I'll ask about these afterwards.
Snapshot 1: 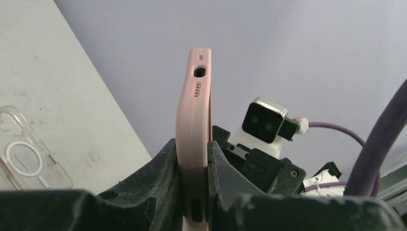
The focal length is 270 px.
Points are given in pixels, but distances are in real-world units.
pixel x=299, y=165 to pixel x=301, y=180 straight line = 61.0cm
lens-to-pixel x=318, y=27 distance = 77.9cm
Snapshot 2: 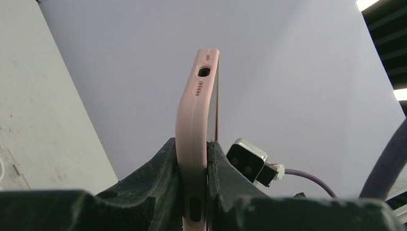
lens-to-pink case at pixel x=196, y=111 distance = 10.1cm
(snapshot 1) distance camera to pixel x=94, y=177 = 49.1cm
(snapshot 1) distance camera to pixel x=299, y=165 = 83.4cm
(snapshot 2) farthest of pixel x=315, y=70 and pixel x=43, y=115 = pixel x=315, y=70
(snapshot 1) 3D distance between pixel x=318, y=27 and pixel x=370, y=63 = 18.9cm
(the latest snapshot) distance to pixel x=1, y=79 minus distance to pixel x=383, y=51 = -161.0cm
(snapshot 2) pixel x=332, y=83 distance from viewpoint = 85.5cm
